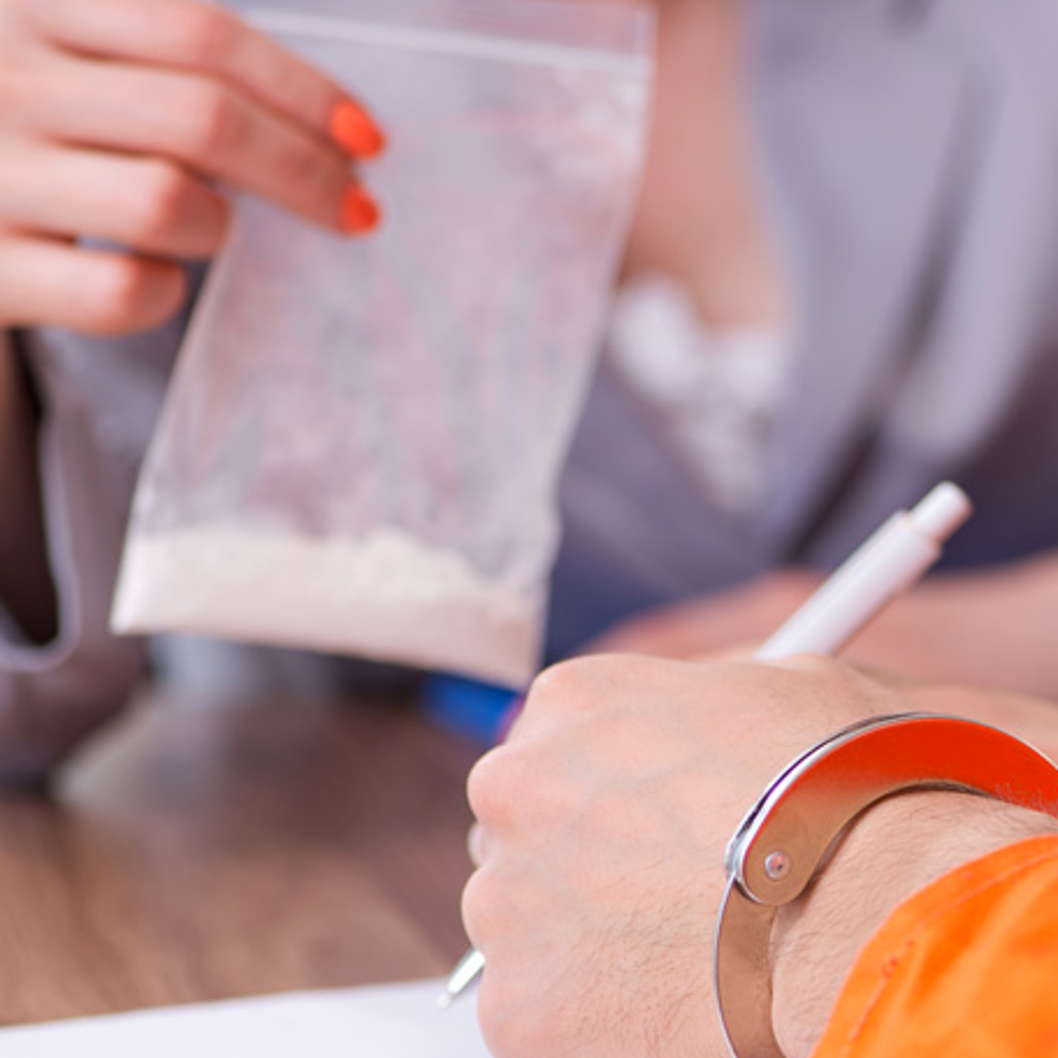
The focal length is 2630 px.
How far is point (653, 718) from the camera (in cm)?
46.8
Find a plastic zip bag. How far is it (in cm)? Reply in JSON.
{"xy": [404, 337], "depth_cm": 64.9}
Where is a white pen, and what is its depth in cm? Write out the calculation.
Pixel: (838, 611)
Endpoints: (441, 994), (959, 488)
Size in the image = sqrt((959 - 441)^2 + (994 - 488)^2) = 724 px
Actual size: about 15.4 cm
Distance from the camera = focal length * actual size / size in the image = 2630 * 15.4 / 724 = 55.9 cm
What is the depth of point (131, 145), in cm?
60.4
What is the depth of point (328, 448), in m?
0.635
